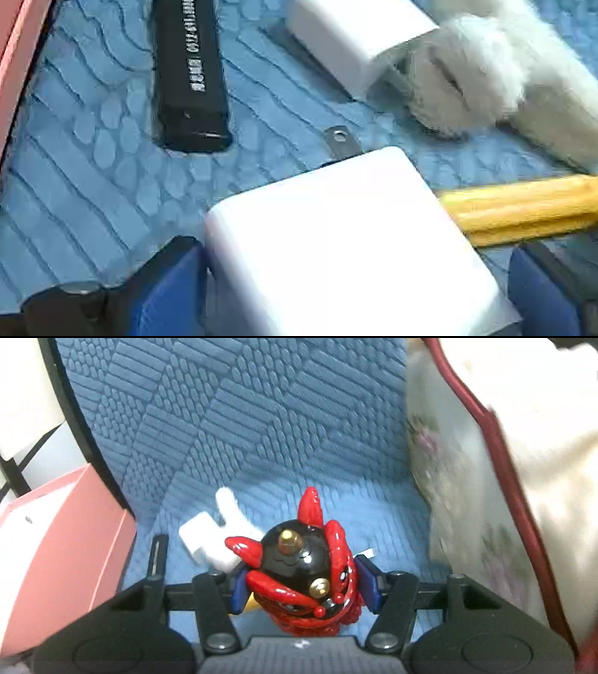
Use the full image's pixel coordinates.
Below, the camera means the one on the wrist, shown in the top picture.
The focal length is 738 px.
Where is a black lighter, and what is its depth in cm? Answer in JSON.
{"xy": [192, 78], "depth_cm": 25.3}
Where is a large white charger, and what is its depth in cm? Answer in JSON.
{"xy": [357, 281], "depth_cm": 13.8}
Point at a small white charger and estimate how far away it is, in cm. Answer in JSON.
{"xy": [357, 27], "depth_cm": 26.7}
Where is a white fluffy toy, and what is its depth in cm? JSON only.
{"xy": [499, 66], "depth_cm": 24.2}
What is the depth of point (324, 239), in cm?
14.3
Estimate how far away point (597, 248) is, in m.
0.258
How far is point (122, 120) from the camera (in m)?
0.240
